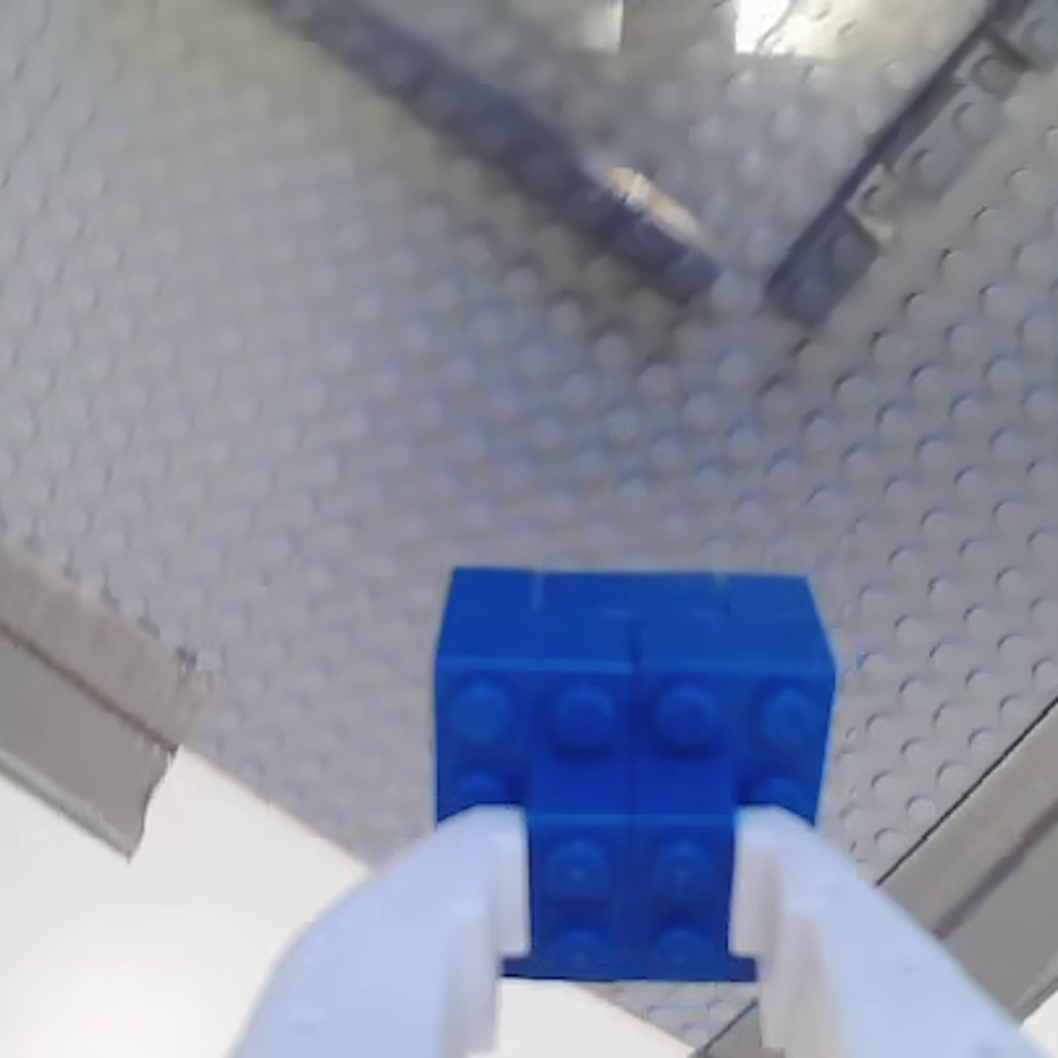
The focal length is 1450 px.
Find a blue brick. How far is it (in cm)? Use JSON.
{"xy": [632, 708], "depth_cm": 12.0}
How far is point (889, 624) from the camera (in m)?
0.226
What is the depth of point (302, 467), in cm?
22.0
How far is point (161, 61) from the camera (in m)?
0.191
